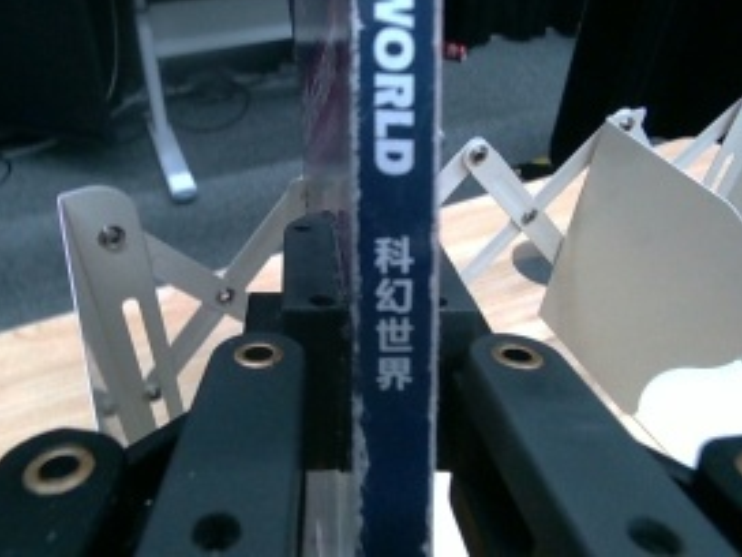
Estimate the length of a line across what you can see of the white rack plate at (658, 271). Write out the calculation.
Physical span: about 9.4 cm
Edge pixels: (568, 229), (741, 353)
Span in the image = sqrt((741 - 568)^2 + (353 - 229)^2) = 213 px
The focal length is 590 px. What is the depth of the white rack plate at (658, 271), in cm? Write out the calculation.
Depth = focal length * physical span / span in the image = 590 * 9.4 / 213 = 26.0 cm
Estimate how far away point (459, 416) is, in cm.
7.6
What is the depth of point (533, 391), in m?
0.066
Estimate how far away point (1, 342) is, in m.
0.367
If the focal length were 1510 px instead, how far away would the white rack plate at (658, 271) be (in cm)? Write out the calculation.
Depth = focal length * physical span / span in the image = 1510 * 9.4 / 213 = 66.6 cm
